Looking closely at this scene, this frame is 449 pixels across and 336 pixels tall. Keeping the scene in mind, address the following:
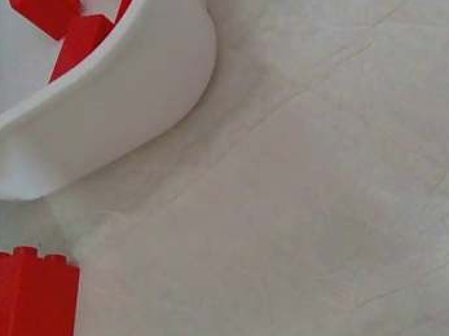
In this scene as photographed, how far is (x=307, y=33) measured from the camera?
0.219 meters

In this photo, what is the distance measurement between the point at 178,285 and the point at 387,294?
0.277 ft

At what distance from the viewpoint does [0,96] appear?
1.006ft

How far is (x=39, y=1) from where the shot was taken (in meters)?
0.280

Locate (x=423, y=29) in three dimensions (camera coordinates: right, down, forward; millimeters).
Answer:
(77, -54, 190)

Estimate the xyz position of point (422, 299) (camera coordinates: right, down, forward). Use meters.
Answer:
(0.064, 0.042, 0.156)

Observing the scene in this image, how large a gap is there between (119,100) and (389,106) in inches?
4.02

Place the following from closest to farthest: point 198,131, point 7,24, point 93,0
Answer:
point 198,131 < point 93,0 < point 7,24

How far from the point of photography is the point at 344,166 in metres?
0.187

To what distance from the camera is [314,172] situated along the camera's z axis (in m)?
0.193

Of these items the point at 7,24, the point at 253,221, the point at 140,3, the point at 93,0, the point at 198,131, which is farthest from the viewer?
the point at 7,24

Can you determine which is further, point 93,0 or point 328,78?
point 93,0

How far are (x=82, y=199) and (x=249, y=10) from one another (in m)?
0.120

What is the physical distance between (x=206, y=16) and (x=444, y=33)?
3.99 inches

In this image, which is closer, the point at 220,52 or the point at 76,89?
the point at 76,89

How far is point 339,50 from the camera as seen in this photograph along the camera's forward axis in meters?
0.207

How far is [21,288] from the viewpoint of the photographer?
0.209m

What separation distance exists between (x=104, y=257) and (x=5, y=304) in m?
0.043

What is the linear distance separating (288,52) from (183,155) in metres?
0.065

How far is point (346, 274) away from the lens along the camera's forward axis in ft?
0.564

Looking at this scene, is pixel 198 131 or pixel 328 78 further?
pixel 198 131

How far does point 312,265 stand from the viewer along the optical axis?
0.589 ft

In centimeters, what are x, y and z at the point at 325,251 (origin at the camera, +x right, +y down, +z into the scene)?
(3.6, 3.0, 17.9)
